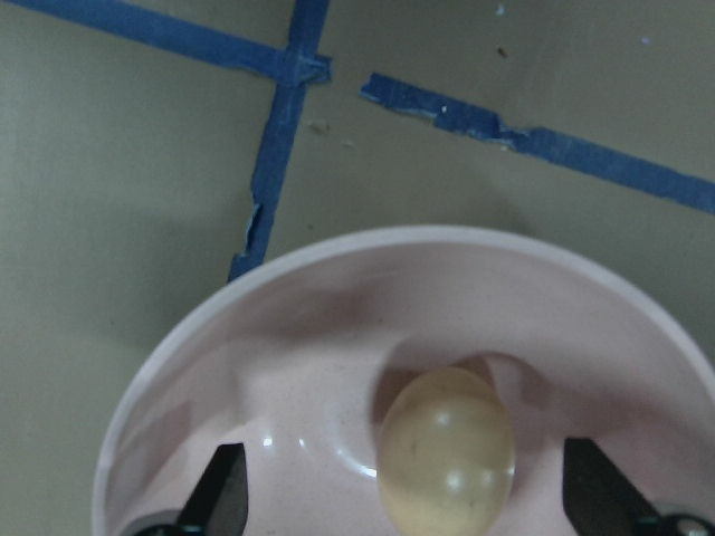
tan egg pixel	(x=447, y=451)
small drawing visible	NO
